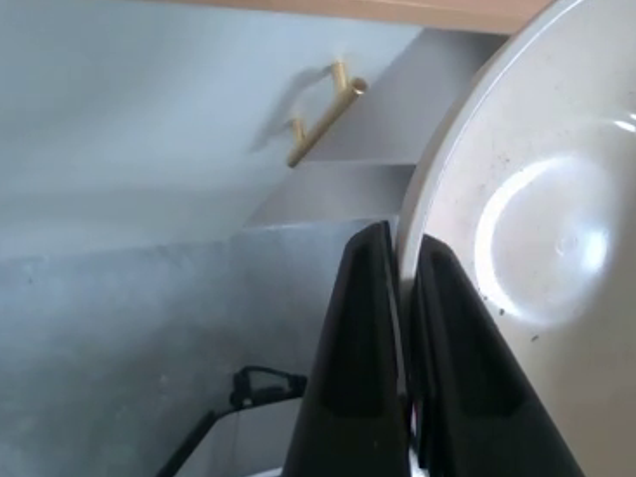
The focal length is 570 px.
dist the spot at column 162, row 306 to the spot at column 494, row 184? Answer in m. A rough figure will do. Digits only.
0.89
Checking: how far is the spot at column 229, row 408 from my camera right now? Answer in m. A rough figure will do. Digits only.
0.99
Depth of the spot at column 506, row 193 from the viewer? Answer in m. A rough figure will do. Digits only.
0.16
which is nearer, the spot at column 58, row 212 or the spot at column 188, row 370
spot at column 58, row 212
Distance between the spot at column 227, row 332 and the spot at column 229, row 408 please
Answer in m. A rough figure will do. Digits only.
0.13
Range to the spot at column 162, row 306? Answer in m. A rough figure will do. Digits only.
0.98
